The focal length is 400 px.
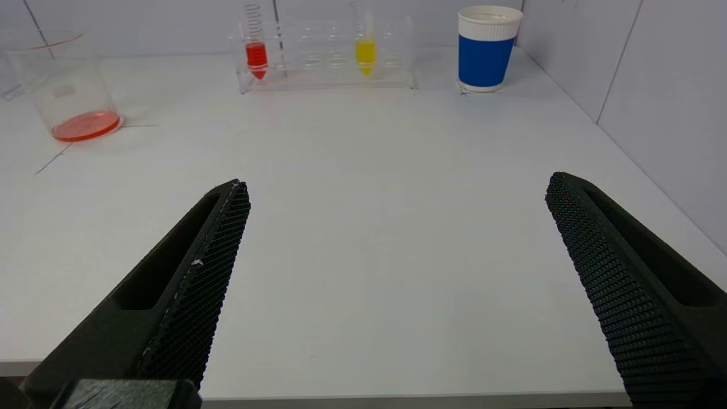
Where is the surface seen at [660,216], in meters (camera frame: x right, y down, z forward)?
(0.242, 0.010, 0.319)

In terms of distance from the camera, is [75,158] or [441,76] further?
[441,76]

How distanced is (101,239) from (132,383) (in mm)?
312

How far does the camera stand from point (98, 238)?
1.056ft

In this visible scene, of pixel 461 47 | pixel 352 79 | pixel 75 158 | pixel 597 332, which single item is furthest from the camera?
pixel 352 79

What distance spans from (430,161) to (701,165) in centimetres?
21.5

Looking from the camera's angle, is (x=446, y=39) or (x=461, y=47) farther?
(x=446, y=39)

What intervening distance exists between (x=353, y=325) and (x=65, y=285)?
0.209 meters

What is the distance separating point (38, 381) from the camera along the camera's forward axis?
2.52 inches

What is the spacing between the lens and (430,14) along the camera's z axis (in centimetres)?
64.6

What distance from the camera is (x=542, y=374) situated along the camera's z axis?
21.8 centimetres

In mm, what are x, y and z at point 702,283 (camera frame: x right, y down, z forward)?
(68, 16, 79)

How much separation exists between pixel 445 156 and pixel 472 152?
30 millimetres

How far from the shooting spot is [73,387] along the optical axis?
61mm

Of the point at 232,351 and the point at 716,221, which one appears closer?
the point at 232,351

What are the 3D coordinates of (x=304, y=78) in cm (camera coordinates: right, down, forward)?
(-8.2, -17.4, 55.1)

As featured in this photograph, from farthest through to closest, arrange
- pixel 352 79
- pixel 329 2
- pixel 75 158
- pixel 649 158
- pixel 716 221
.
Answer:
pixel 329 2 → pixel 352 79 → pixel 75 158 → pixel 649 158 → pixel 716 221

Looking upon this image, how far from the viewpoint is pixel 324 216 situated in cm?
33.3

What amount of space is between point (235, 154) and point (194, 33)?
1.226ft

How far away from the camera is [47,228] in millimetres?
334

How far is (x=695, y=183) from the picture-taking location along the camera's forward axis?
0.308 meters

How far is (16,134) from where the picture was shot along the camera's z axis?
0.470 m

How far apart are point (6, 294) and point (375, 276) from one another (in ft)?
0.847
